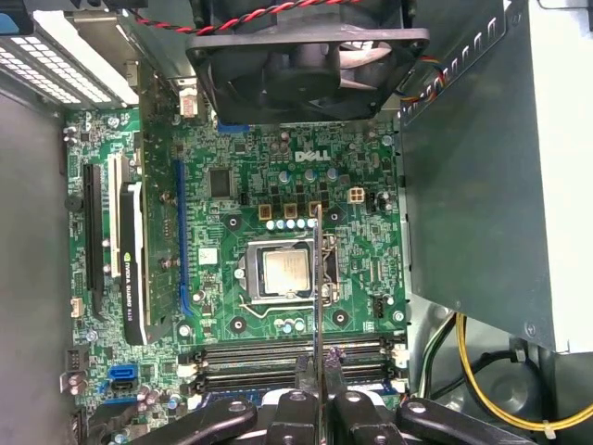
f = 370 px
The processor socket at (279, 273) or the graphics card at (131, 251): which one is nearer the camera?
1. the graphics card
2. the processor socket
1. the graphics card
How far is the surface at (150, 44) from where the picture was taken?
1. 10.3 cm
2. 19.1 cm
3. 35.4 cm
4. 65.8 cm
2. 19.1 cm
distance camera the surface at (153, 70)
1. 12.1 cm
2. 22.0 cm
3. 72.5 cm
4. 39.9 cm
2. 22.0 cm
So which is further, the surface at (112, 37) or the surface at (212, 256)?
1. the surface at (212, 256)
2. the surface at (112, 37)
1. the surface at (212, 256)
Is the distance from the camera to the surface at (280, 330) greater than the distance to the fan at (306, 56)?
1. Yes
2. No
1. Yes
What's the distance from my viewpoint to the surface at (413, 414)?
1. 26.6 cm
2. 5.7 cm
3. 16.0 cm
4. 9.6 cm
4. 9.6 cm
